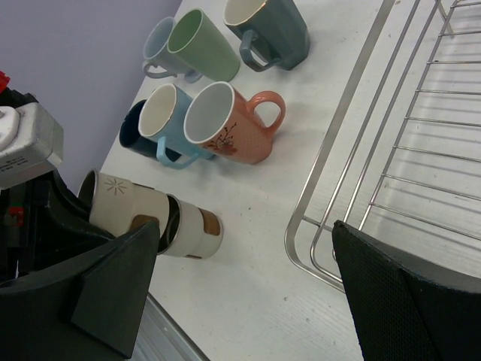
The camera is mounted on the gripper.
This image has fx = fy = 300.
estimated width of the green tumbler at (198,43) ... 6.9cm
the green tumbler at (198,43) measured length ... 11.7cm
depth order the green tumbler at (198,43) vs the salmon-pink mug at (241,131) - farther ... the green tumbler
